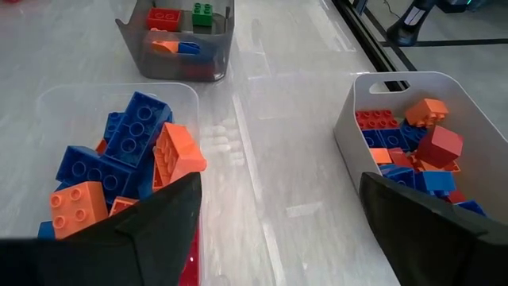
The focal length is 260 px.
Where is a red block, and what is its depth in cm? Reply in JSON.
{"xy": [440, 147], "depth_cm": 27.2}
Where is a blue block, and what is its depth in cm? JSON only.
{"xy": [147, 114], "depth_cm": 24.1}
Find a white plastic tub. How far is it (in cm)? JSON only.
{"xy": [482, 178], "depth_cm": 28.1}
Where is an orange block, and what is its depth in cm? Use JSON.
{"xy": [76, 202], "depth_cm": 19.5}
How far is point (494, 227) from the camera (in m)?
0.061
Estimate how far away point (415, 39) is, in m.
2.027
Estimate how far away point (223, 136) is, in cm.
32.6
